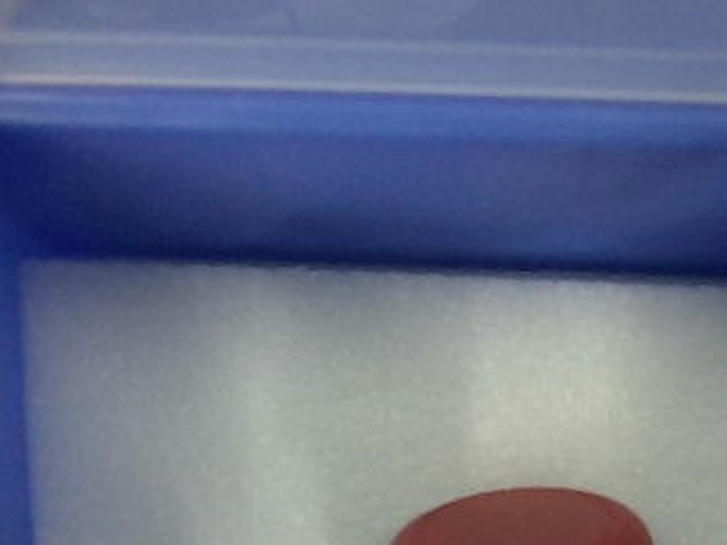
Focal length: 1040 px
what depth is the spot at pixel (584, 211) at
Round it. Answer in a sentence. Along the camera's viewing axis, the spot at pixel (584, 211) is 0.14 metres out.
Guess how far the spot at pixel (77, 218) is from the lens. Round it. Answer in a sentence. The spot at pixel (77, 218) has a depth from the camera of 0.16 metres.
What distance is the spot at pixel (382, 494) from the camera at? Round it. Answer in a sentence. The depth of the spot at pixel (382, 494) is 0.17 metres.
